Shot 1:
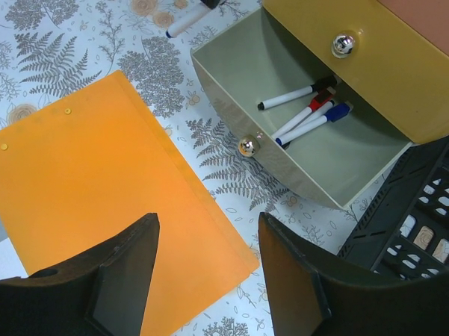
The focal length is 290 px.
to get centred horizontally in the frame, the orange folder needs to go right.
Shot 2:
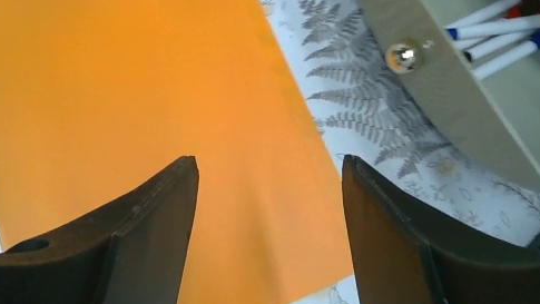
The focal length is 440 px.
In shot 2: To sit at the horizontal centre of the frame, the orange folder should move right.
